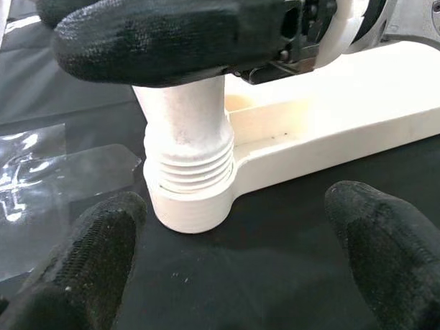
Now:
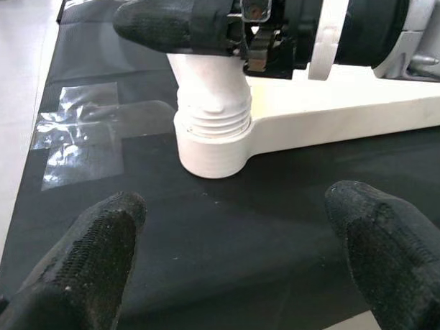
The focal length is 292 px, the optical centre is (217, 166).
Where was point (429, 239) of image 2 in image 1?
on the gripper
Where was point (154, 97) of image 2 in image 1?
[110, 140]
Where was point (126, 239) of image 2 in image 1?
on the gripper
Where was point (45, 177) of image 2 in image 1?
out of view
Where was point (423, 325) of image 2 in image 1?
on the gripper
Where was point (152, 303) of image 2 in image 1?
out of view
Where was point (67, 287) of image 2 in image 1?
on the gripper
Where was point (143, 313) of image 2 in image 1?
out of view
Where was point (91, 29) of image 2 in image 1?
[34, 57]
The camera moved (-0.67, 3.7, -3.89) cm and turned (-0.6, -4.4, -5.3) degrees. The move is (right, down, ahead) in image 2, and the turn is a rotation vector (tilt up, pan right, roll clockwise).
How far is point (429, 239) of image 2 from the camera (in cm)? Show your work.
Same point in image 1: it moves with the camera, so can't triangulate
Depth by eye: about 6.2 cm
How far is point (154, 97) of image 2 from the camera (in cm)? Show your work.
Same point in image 1: (110, 140)
Lens distortion: small
Without the rotation = (110, 140) rotated by (0.6, 4.4, 5.3) degrees = (138, 129)
Parallax in y = 129 - 97 = 32 px
Pixels from centre = 129 - 166 = -37 px
Depth = (focal length * move down - pixels from centre * move ahead) / parallax = (292 * 3.7 - (-37) * (-3.89)) / 32 = (1080.4 - 143.93) / 32 = 936.47 / 32 = 29.3 cm
